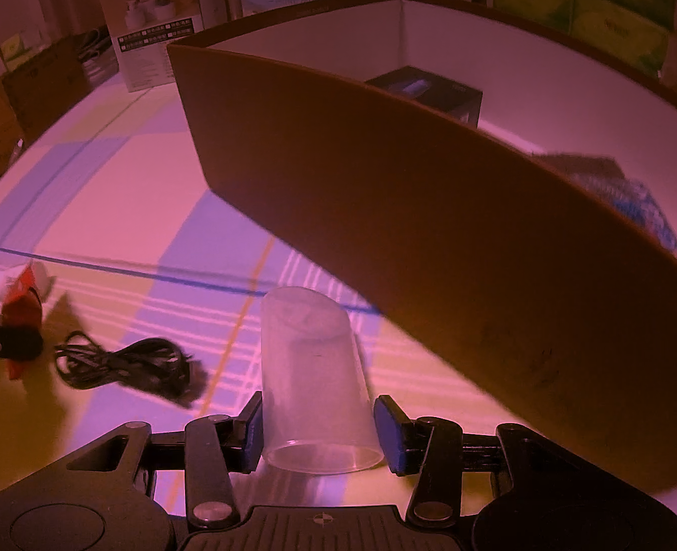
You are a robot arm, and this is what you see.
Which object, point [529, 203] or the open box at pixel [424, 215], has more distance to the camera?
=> the open box at pixel [424, 215]
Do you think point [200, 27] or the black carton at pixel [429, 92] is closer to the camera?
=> the black carton at pixel [429, 92]
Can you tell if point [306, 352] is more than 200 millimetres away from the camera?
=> no
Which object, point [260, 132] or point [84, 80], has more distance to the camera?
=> point [84, 80]
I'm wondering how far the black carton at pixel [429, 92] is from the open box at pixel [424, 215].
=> 193 millimetres
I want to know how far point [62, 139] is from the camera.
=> 371 millimetres
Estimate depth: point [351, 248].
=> 180 millimetres
